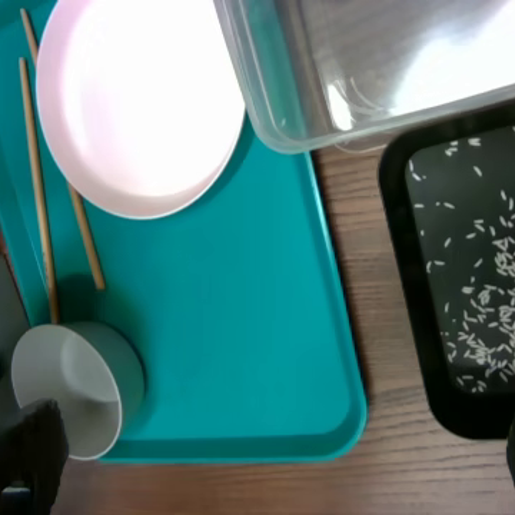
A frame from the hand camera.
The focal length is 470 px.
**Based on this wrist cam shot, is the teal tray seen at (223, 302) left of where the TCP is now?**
yes

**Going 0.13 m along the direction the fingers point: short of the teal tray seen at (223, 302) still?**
yes

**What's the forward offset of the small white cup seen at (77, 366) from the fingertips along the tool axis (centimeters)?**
27.8 cm

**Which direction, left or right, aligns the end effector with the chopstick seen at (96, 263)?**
left

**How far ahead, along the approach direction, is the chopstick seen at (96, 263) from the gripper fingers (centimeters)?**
29.0 cm

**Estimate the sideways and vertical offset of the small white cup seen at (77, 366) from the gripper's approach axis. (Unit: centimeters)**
left: 19.6 cm and down: 20.4 cm

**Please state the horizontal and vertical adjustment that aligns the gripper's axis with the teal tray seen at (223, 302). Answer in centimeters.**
left: 5.0 cm and down: 11.4 cm

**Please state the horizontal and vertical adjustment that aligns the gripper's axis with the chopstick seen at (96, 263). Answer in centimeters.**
left: 16.5 cm and down: 10.2 cm

